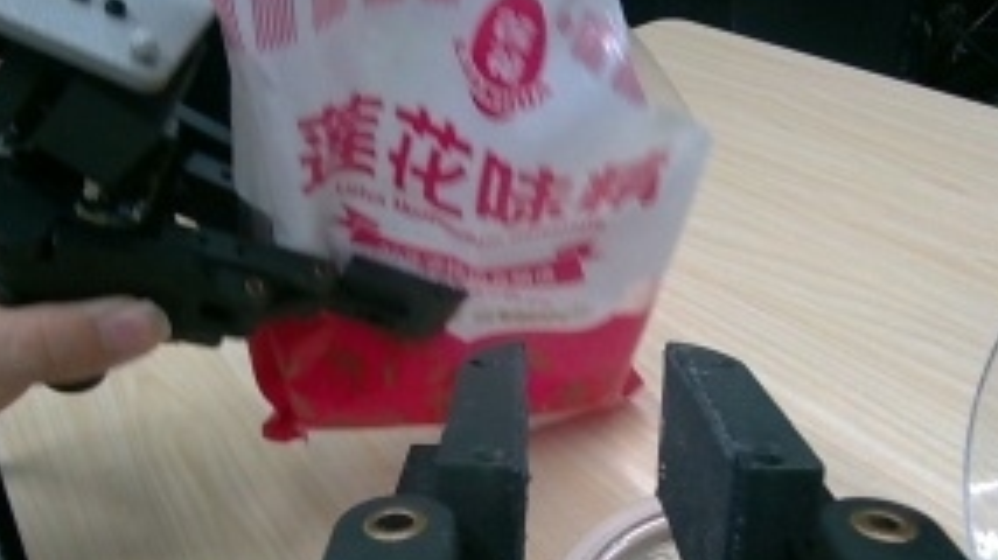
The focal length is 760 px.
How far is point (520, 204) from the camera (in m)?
0.212
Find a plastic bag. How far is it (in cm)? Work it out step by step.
Pixel: (456, 152)
Edge pixels: (240, 188), (704, 147)
Span in pixels = sqrt((704 - 240)**2 + (188 - 147)**2) = 466 px
Actual span ~ 12.7 cm
Depth = focal length * actual span / span in pixels = 760 * 12.7 / 466 = 20.7 cm
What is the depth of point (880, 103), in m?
0.519
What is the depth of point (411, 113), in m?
0.192
